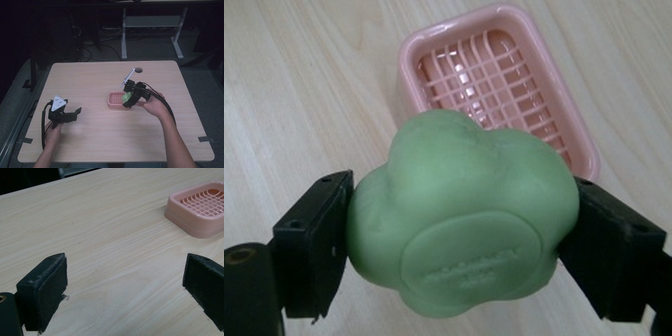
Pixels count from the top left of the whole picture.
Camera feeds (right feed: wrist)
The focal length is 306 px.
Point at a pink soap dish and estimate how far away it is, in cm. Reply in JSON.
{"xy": [506, 77], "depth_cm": 18.8}
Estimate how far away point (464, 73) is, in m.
0.186
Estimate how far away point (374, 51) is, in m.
0.205
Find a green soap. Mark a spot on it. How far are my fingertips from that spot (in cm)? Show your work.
Where the fingertips would meet: pixel (445, 185), depth ≈ 11.2 cm
Green soap: pixel (462, 221), depth ≈ 6.8 cm
Ahead = object depth − fingertip depth = 6.8 − 11.2 = -4.4 cm
Right of the fingertips ≈ 0.1 cm
Down from the fingertips ≈ 0.6 cm
Total distance = √(ahead² + right² + down²) = √((-4.4)² + 0.1² + 0.6²) = 4.4 cm
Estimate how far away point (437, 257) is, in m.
0.073
